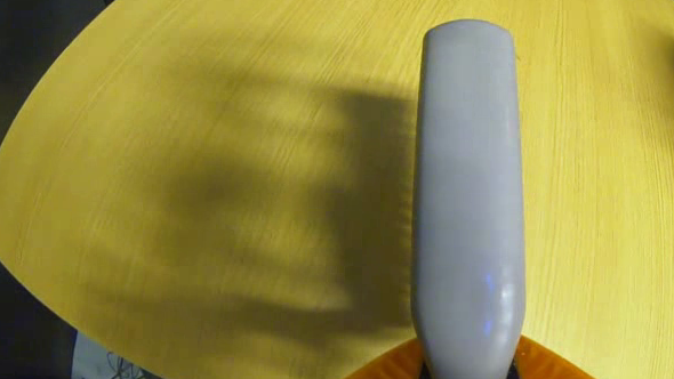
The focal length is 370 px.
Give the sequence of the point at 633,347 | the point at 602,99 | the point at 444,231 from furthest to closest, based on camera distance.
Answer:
the point at 602,99, the point at 633,347, the point at 444,231

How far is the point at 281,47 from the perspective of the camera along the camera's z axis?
27.2 cm

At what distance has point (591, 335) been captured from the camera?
0.622ft

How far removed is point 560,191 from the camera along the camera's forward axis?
9.06 inches

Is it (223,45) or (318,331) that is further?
(223,45)

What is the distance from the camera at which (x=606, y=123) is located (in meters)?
0.25

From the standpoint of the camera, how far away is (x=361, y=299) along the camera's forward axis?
20.2 centimetres

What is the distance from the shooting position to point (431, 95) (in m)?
0.12

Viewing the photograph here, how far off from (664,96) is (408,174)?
320 millimetres

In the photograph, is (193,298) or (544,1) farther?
(544,1)

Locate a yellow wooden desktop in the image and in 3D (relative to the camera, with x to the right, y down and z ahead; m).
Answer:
(289, 131), at (-0.034, -0.043, 0.246)

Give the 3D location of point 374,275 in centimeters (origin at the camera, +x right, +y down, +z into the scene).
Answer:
(1.9, 5.7, 20.8)

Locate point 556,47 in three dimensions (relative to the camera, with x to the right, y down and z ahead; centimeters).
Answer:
(20.2, -16.0, 28.1)

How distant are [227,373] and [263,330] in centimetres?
4.1

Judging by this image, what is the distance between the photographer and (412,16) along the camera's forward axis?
0.942ft

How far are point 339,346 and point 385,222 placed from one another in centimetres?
8.9

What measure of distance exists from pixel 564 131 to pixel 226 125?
26.0 centimetres

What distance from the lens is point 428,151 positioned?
4.62 inches

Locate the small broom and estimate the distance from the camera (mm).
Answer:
(471, 211), 106 mm
